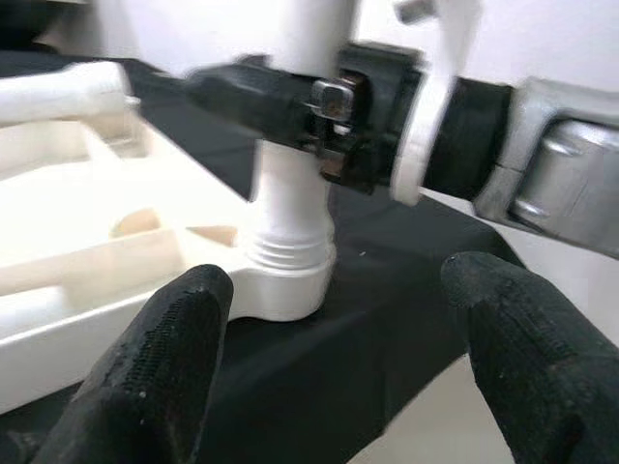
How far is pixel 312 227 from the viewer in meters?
0.231

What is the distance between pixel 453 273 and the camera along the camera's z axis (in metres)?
0.096

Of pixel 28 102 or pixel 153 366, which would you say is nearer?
pixel 153 366

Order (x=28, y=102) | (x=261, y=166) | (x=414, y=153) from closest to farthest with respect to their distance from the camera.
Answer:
(x=414, y=153), (x=261, y=166), (x=28, y=102)

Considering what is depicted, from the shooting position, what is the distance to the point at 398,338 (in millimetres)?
291

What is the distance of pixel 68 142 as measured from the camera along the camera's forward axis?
40.9 centimetres

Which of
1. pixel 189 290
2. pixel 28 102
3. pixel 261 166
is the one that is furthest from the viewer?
pixel 28 102

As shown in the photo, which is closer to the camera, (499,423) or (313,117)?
(499,423)

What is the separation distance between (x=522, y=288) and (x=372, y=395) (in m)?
0.234

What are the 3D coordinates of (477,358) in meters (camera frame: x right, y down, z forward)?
(0.035, 0.027, 0.083)

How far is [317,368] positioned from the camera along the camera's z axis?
24.8cm

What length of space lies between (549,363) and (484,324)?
0.018 metres

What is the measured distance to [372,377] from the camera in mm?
278

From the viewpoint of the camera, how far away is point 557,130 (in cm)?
12.7

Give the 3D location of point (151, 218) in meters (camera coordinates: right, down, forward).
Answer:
(-0.113, -0.010, 0.272)

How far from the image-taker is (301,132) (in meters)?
0.167

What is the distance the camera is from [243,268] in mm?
229

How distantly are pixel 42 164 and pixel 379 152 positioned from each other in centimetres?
39.2

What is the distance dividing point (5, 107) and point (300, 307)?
350 mm

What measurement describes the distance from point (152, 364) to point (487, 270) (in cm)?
6.9

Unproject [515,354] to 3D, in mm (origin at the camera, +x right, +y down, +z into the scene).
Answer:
(36, 21, 68)

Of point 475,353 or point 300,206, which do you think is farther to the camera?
point 300,206

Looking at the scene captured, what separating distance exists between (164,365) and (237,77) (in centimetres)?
14.1
